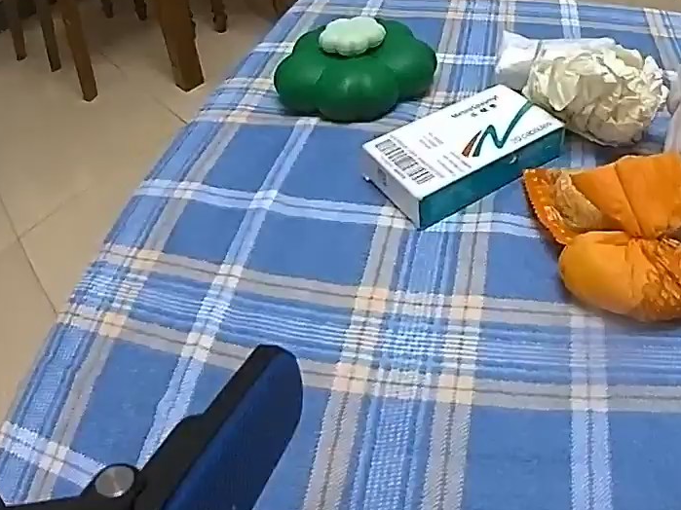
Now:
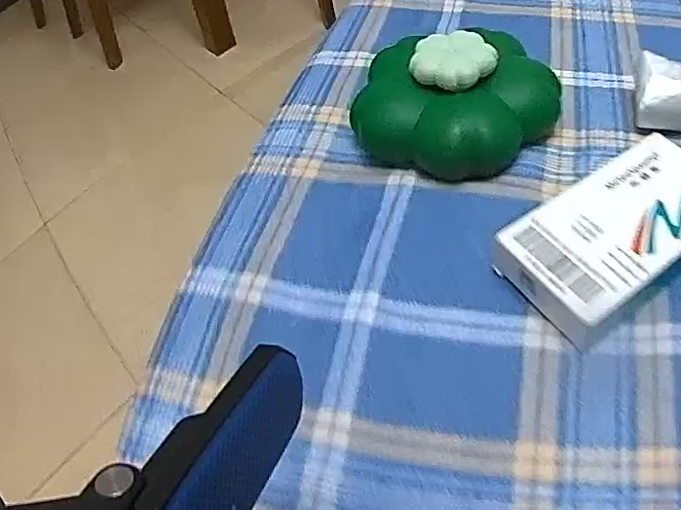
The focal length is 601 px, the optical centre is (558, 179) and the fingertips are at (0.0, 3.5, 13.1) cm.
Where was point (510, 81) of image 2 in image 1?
[395, 52]
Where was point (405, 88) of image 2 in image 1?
[315, 56]
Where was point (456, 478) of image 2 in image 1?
[309, 309]
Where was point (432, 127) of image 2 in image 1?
[330, 81]
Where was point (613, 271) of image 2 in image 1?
[444, 166]
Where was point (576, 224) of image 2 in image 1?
[423, 138]
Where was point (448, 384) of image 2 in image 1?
[315, 247]
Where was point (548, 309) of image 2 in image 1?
[395, 197]
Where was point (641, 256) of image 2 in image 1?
[468, 158]
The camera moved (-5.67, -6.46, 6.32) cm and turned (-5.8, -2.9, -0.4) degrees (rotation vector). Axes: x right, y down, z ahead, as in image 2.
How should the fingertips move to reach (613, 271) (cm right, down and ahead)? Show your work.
In image 1: (444, 166)
Lens distortion: small
With the camera's turn undone = (444, 166) rotated by (5.8, 2.9, 0.4) degrees = (475, 104)
Shift in y = 104 − 271 = -167 px
Pixels from centre = 104 − 179 = -75 px
Depth = (focal length × move down − pixels from centre × move ahead) ÷ shift = (601 × (-6.46) − (-75) × 6.32) ÷ (-167) = (-3882.46 − (-474)) ÷ (-167) = -3408.46 ÷ (-167) = 20.4 cm
Right of the camera = (x − centre x) × depth ÷ focal length = (613 − 558) × 20.4 ÷ 601 = 1.9 cm
Down from the camera = (y − centre y) × depth ÷ focal length = (271 − 179) × 20.4 ÷ 601 = 3.1 cm
Offset = (right, down, depth) − fingertips = (1.9, 3.1, 20.4) − (0.0, 3.5, 13.1) = (1.9, -0.4, 7.3) cm
Between the fingers? no
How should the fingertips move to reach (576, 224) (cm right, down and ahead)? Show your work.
In image 1: (423, 138)
Lens distortion: small
With the camera's turn undone = (423, 138) rotated by (5.8, 2.9, 0.4) degrees = (454, 76)
Shift in y = 76 − 224 = -148 px
Pixels from centre = 76 − 179 = -103 px
Depth = (focal length × move down − pixels from centre × move ahead) ÷ shift = (601 × (-6.46) − (-103) × 6.32) ÷ (-148) = (-3882.46 − (-650.96)) ÷ (-148) = -3231.5 ÷ (-148) = 21.8 cm
Right of the camera = (x − centre x) × depth ÷ focal length = (576 − 558) × 21.8 ÷ 601 = 0.7 cm
Down from the camera = (y − centre y) × depth ÷ focal length = (224 − 179) × 21.8 ÷ 601 = 1.6 cm
Offset = (right, down, depth) − fingertips = (0.7, 1.6, 21.8) − (0.0, 3.5, 13.1) = (0.7, -1.9, 8.7) cm
Between the fingers? no
